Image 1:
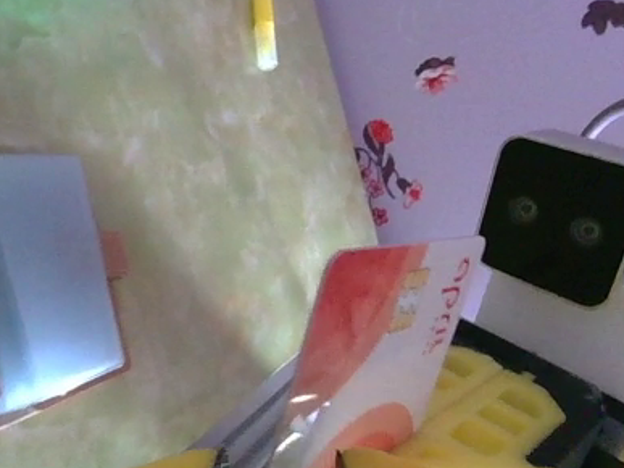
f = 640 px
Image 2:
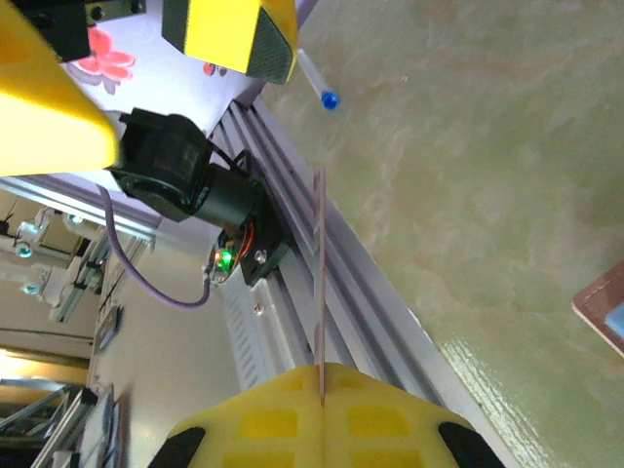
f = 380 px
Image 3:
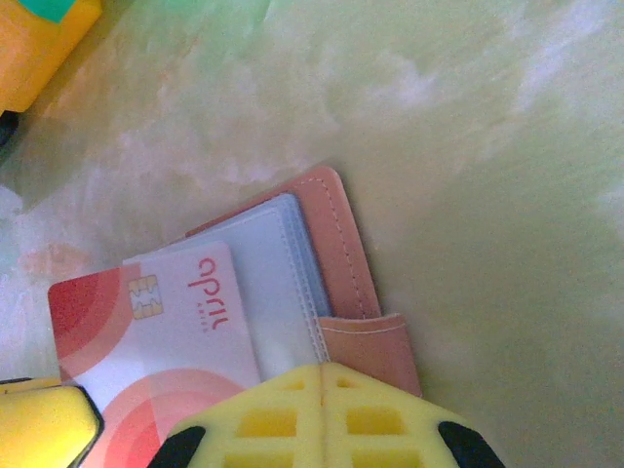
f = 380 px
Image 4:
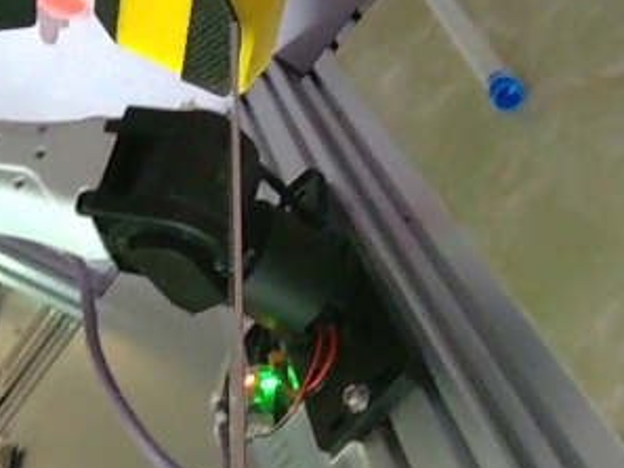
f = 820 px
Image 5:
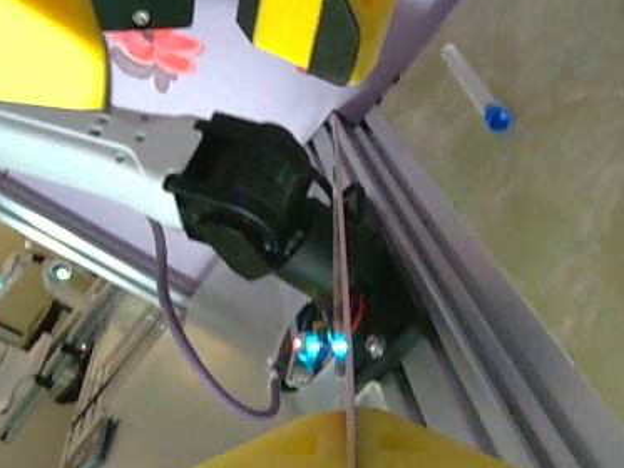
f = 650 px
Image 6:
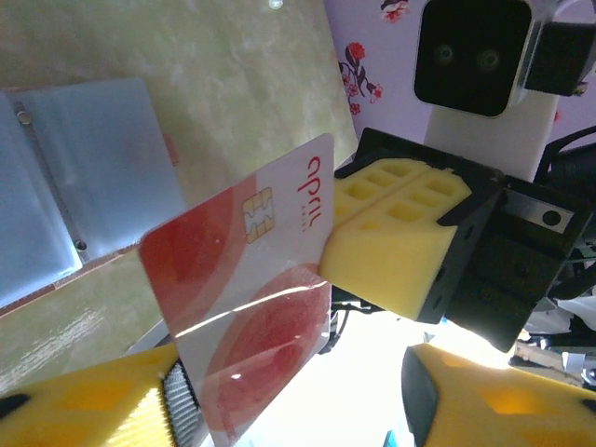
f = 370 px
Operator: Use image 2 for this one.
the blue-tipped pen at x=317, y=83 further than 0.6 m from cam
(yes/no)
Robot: No
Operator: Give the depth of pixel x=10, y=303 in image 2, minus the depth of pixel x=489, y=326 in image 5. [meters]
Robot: 2.412 m
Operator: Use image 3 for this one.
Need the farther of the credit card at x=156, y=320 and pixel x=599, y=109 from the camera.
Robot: The credit card at x=156, y=320
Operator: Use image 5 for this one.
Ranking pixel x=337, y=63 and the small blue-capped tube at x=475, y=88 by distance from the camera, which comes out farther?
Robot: The small blue-capped tube at x=475, y=88
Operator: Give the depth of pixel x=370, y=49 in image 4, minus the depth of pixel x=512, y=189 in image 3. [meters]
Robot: 0.513 m
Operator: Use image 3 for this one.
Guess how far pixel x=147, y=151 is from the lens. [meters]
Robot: 0.152 m
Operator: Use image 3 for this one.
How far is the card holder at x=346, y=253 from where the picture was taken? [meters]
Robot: 0.093 m
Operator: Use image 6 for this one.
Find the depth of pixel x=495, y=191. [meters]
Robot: 0.129 m
